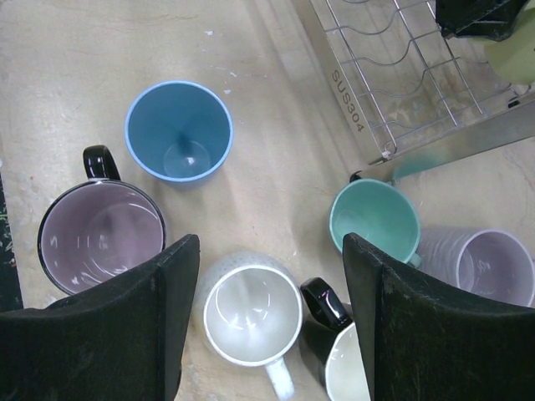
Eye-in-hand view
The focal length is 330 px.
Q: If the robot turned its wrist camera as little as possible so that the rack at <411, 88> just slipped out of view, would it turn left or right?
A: left
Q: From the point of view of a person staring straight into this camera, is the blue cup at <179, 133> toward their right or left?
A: right
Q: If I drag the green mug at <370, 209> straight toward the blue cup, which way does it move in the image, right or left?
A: left
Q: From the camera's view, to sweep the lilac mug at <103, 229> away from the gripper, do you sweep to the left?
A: yes
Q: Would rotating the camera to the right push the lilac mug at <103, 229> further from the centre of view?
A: yes
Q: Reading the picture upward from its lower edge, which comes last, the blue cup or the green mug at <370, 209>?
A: the blue cup
